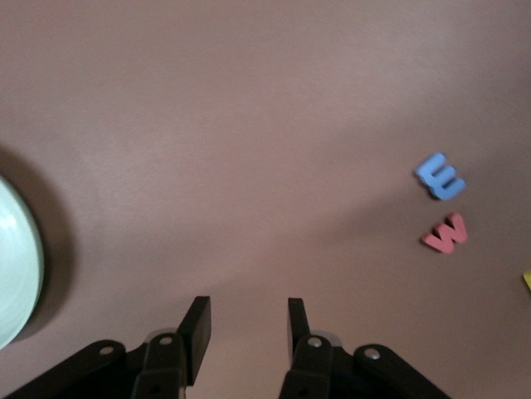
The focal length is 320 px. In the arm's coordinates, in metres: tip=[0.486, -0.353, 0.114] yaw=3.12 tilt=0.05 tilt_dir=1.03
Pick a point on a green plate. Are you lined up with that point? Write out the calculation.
Green plate: pixel (21, 245)
Going straight down, the gripper lands at: (260, 255)
Gap right in the image ≈ -0.209 m
Gap up in the image ≈ 0.012 m
Image right, in the arm's axes = (cos(yaw), sin(yaw)) = (cos(3.12), sin(3.12)) = (-1.000, 0.022)
Image up, in the arm's axes = (-sin(yaw), cos(yaw)) = (-0.022, -1.000)
Move = gap right × image right + gap up × image up = -0.209 × (-1.000, 0.022) + 0.012 × (-0.022, -1.000) = (0.209, -0.017) m
New position = tip + move = (0.486, -0.353) + (0.209, -0.017) = (0.695, -0.370) m
Length of the move = √(0.209² + (-0.017)²) = 0.210 m
Lined up (within 0.02 m)? 0.210 ≥ 0.02, so no
